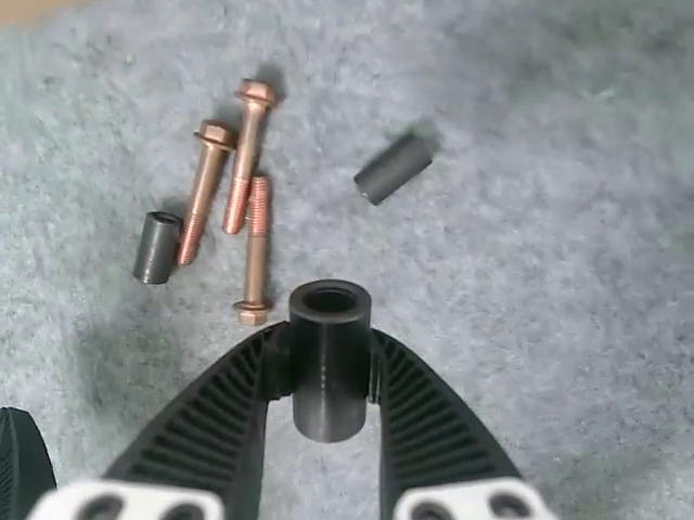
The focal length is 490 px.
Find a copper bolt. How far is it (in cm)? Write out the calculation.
Location: (256, 94)
Edges: (242, 226), (258, 81)
Apparent span = √((258 - 242)² + (226 - 81)²) = 146 px
Real span ≈ 6.9 cm
Distance from the camera = focal length · real span / apparent span = 490 · 6.9 / 146 = 23.2 cm
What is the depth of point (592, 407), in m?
0.25
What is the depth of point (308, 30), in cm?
22.6
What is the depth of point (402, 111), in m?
0.23
